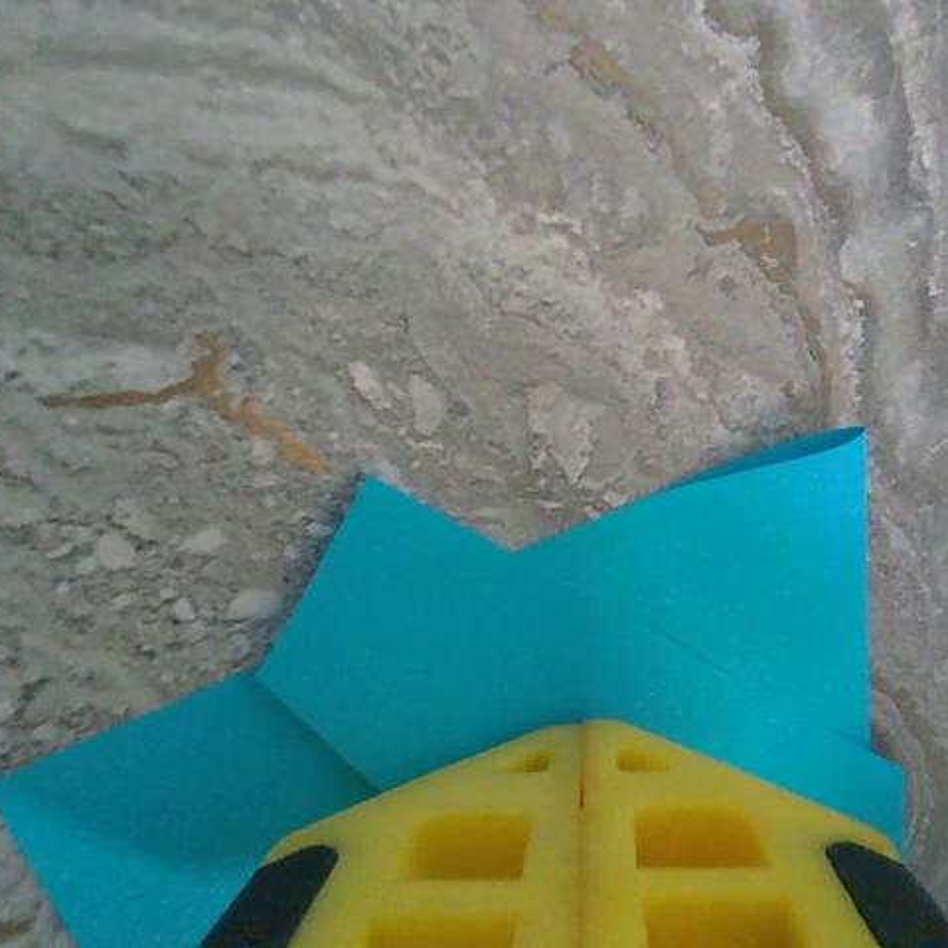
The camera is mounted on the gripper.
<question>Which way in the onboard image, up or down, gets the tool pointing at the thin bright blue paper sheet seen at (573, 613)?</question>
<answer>up</answer>
